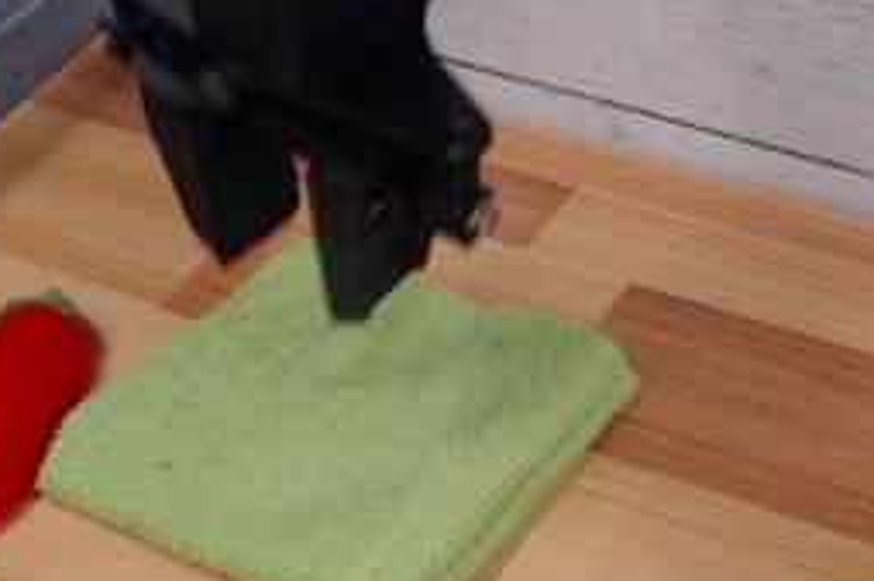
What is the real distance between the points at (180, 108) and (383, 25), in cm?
4.8
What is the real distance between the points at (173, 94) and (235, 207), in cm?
3.7
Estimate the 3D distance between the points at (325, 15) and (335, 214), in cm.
4.1
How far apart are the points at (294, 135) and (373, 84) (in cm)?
3.1
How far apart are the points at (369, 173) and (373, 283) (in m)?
0.031
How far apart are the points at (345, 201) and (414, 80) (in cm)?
2.8
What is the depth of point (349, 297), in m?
0.448
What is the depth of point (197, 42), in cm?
42.2
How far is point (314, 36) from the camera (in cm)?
40.7
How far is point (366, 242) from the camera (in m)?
0.428
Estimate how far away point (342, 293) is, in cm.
44.9
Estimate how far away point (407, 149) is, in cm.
42.2
